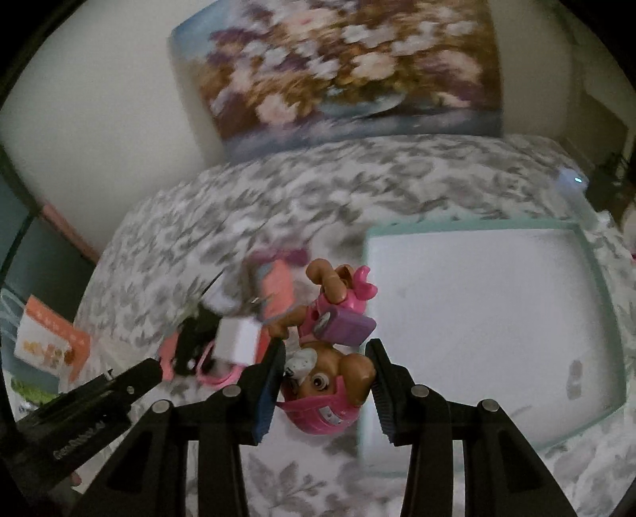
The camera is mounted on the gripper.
Now determine: the spot at (447, 156) or the spot at (296, 150), which is farther from the camera?
Answer: The spot at (296, 150).
The spot at (327, 198) closer than 70 cm to the lens?
Answer: yes
How far back from the lens is the spot at (490, 327)?
Answer: That's 19.0 cm.
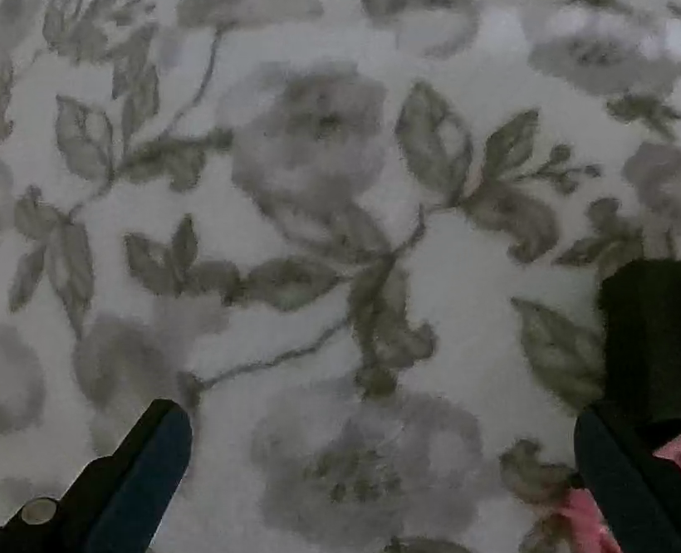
Now determine: the spot at (10, 419) or the spot at (46, 109), which is farther from the camera?
Answer: The spot at (46, 109).
The spot at (141, 467) closer than 20 cm to the lens?
Answer: yes
How far back from the lens is the spot at (562, 128)?
Answer: That's 18.1 cm.
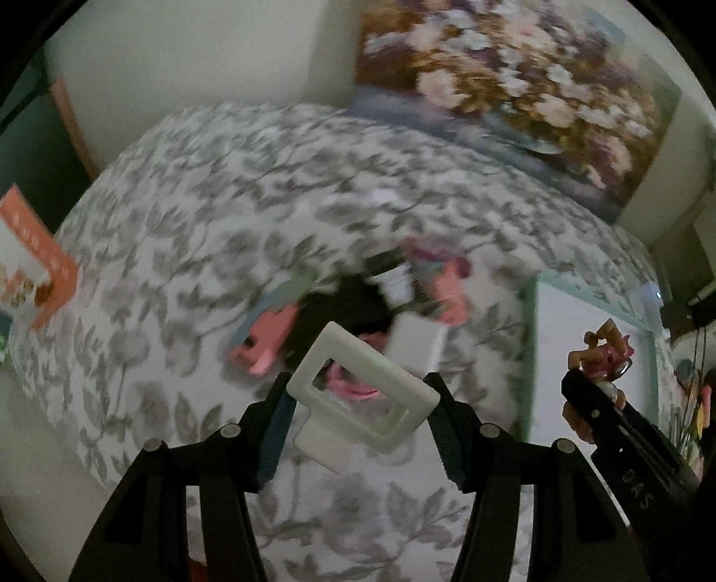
Now determine: the spot at (408, 238) or the spot at (444, 121), which is farther from the camera?
Answer: The spot at (444, 121).
The spot at (432, 333) closer than 10 cm to the lens?
Answer: no
How far back from the lens is the spot at (288, 105)?
Answer: That's 44.0 cm.
